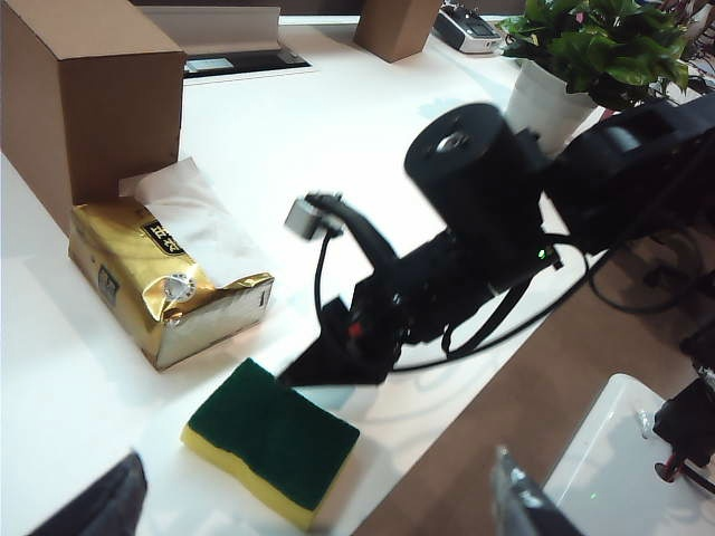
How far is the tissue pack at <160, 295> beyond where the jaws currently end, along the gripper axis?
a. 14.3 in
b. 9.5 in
b
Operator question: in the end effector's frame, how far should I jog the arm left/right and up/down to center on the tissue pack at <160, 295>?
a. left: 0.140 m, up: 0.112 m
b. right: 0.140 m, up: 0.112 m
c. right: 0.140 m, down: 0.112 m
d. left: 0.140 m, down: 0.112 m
d
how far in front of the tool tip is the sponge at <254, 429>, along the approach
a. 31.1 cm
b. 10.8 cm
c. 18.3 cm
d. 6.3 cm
c
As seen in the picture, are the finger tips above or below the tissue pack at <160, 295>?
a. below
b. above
a
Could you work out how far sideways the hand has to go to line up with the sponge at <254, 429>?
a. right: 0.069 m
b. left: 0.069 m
b
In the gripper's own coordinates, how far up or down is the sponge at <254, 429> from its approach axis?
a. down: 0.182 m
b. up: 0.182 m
a
